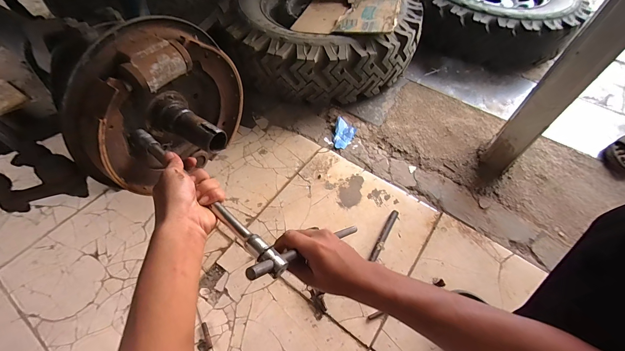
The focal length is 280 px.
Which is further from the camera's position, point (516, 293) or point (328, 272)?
point (516, 293)

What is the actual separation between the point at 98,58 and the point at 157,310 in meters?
0.299

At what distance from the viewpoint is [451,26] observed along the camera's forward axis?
3.370ft

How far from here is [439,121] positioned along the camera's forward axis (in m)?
0.951

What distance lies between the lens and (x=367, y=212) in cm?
76.1

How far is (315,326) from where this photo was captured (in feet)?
1.996

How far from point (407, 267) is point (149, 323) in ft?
1.880

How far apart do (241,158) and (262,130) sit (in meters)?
0.134

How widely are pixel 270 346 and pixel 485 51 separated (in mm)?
1188

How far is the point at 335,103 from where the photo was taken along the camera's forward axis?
98.6 cm

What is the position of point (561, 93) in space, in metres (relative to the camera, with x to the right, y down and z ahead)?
(0.539, -0.177, 0.600)

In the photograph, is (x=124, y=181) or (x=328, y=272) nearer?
(x=328, y=272)

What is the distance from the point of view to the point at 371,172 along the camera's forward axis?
83.8 centimetres

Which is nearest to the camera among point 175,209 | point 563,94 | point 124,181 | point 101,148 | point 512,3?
point 175,209

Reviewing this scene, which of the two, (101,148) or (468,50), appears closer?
(101,148)

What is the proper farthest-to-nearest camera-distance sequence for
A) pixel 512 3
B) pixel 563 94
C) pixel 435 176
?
1. pixel 512 3
2. pixel 435 176
3. pixel 563 94

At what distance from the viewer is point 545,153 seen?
0.882 metres

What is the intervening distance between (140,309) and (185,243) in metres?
0.068

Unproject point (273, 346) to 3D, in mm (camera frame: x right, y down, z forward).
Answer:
(-82, 362, 587)

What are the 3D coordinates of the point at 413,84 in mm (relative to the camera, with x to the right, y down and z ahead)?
(378, -343, 1043)

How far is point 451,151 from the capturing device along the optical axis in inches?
34.38

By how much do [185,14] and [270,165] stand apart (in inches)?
31.01

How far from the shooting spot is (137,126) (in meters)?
0.411
